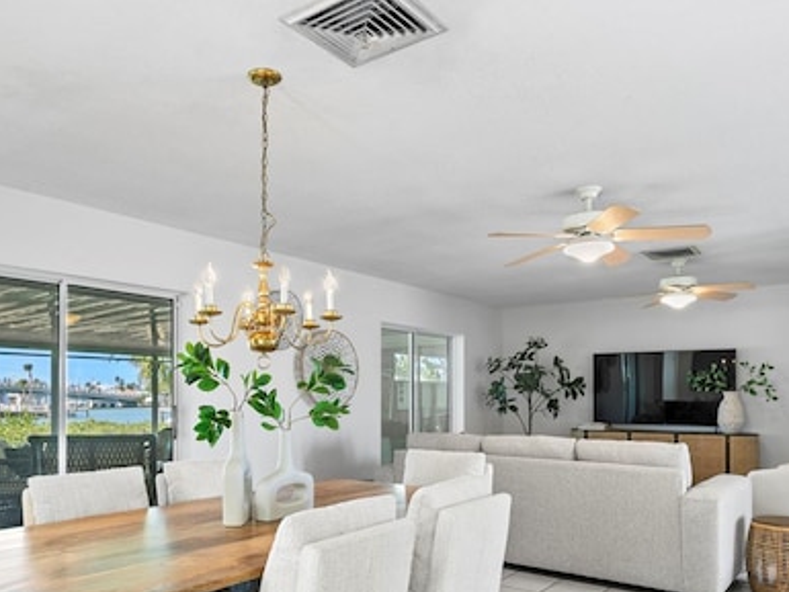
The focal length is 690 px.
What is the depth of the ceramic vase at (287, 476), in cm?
271.9
